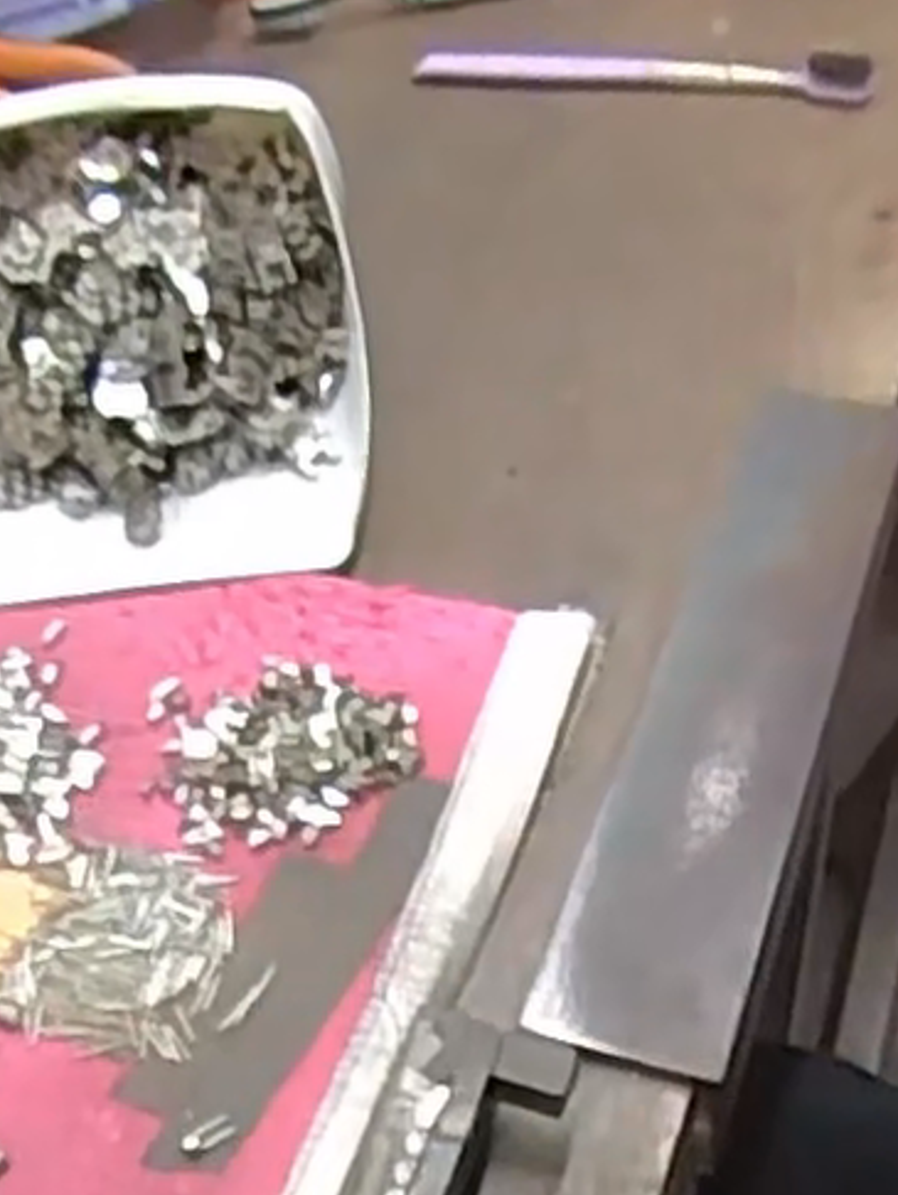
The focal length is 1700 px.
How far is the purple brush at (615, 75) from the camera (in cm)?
69.4
